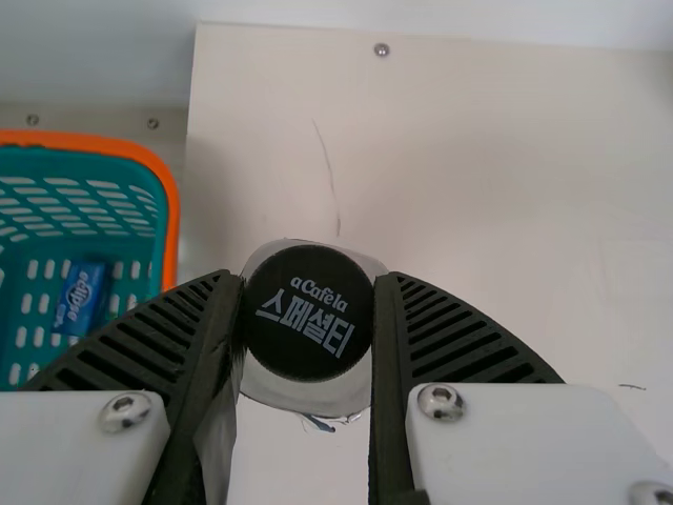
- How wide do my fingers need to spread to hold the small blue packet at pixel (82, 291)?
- 4.2 centimetres
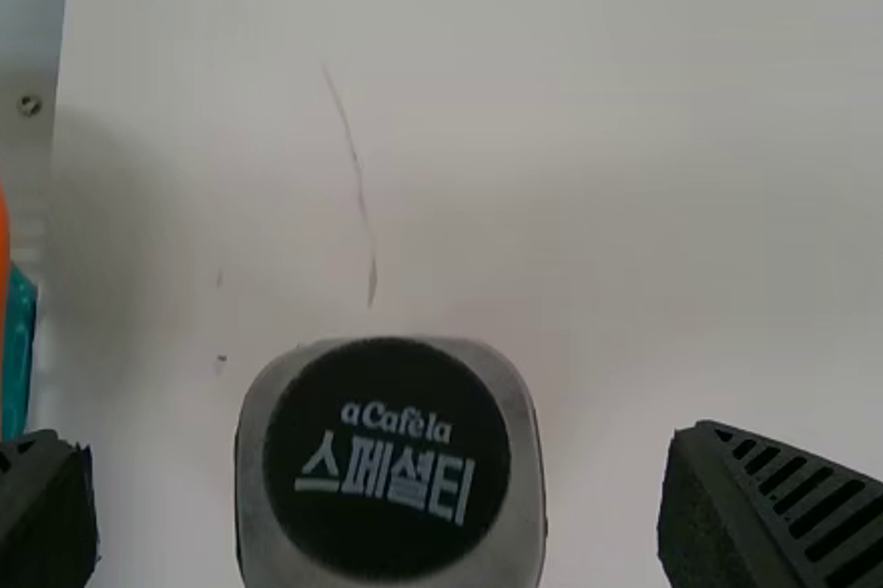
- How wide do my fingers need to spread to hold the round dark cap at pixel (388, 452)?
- 3.8 centimetres
